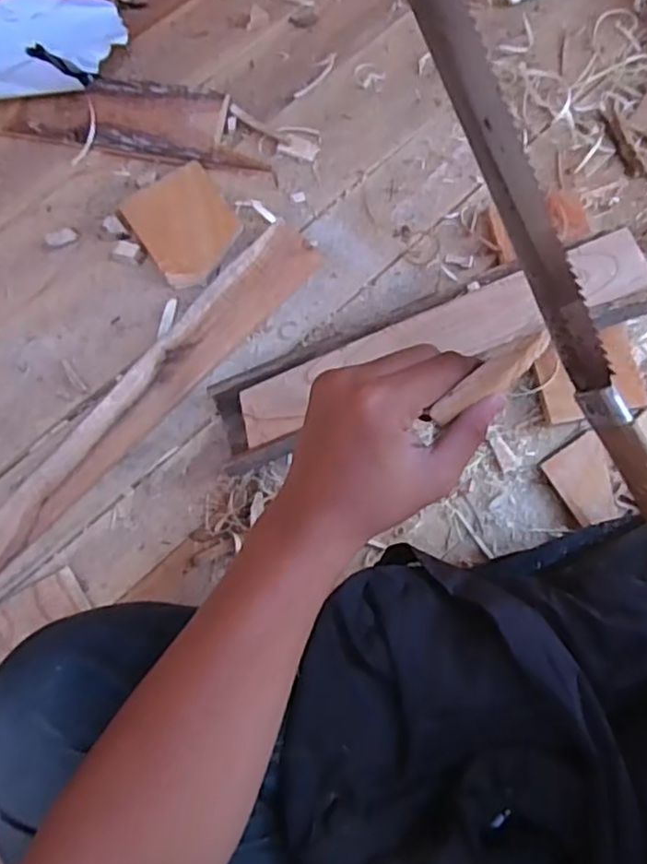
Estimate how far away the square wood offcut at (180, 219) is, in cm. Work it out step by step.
Edge pixels: (143, 187), (208, 278)
Actual size ≈ 11.2 cm
Size in the image = √((208 − 143)² + (278 − 187)²) = 112 px
Focal length ≈ 660 px
Distance = focal length × actual size ÷ size in the image = 660 × 11.2 ÷ 112 = 66.0 cm
